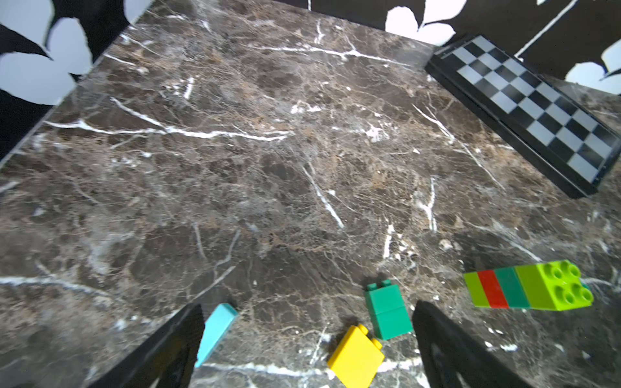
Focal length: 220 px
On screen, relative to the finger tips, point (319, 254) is higher.
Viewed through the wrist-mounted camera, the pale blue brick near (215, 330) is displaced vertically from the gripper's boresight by 7.9 cm down.
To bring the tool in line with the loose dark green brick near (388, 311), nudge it right.
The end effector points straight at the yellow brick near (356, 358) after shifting 4.4 cm to the right and 11.7 cm down.
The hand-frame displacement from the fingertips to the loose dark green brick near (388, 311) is 7.9 cm to the right, 10.0 cm down and 7.1 cm forward.
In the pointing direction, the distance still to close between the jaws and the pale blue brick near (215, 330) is 4.1 cm.
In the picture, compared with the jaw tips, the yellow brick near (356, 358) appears lower.
